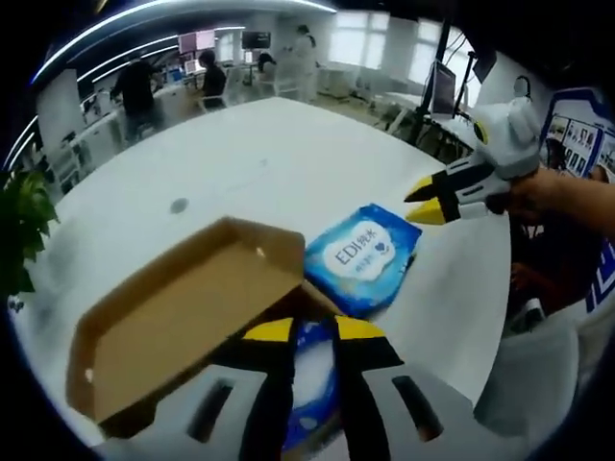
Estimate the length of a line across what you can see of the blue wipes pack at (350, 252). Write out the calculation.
Actual size ≈ 12.0 cm
Edges: (321, 234), (400, 282)
Apparent size = √((400 − 321)² + (282 − 234)²) = 92 px
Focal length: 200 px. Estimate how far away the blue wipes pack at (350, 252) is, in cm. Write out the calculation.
Depth = focal length × actual size / apparent size = 200 × 12.0 / 92 = 26.1 cm
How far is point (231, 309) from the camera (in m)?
0.15
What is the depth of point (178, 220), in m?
0.30
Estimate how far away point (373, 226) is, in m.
0.29
